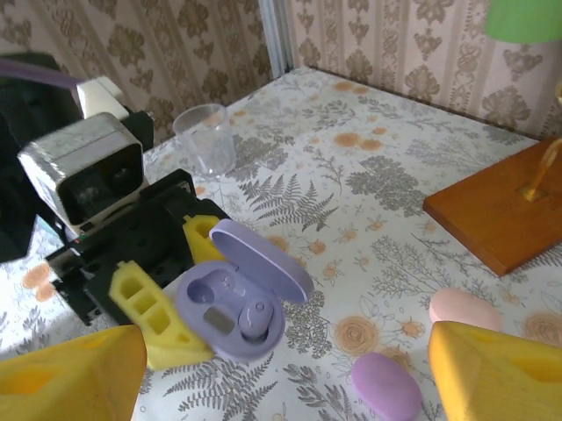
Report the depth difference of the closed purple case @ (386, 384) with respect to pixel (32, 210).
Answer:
0.043 m
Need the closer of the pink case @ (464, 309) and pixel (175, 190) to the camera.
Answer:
pixel (175, 190)
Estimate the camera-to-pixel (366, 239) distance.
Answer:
0.415 m
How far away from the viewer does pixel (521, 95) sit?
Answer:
0.482 m
